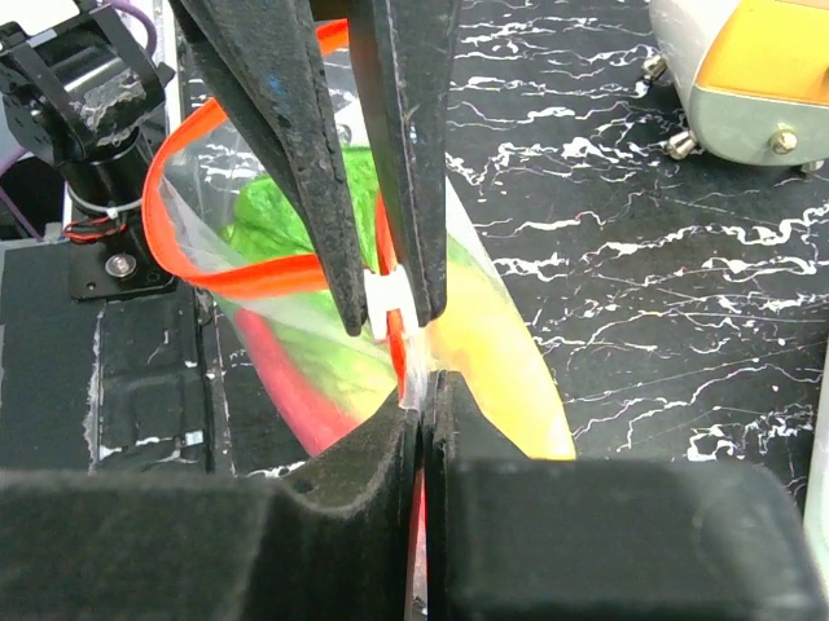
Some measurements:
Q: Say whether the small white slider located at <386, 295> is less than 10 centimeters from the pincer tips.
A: yes
